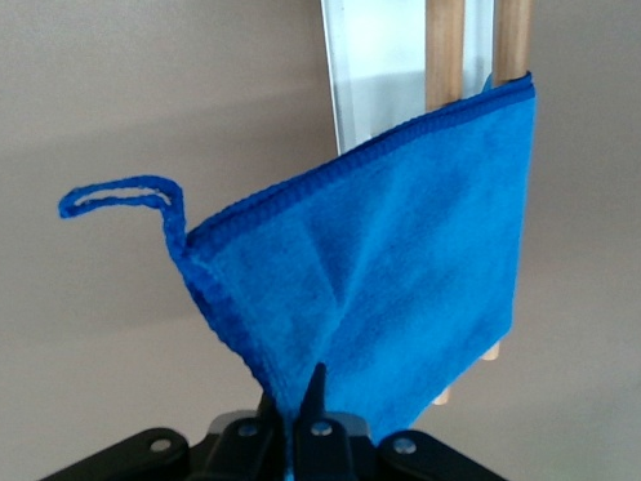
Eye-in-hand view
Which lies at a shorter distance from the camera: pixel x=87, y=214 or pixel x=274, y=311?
Pixel x=274, y=311
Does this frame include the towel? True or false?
True
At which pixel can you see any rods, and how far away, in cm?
x=446, y=10, 18 centimetres
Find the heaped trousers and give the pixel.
Not in the image
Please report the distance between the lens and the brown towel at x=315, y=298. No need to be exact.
No brown towel in this image
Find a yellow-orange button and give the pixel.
Can't see any yellow-orange button
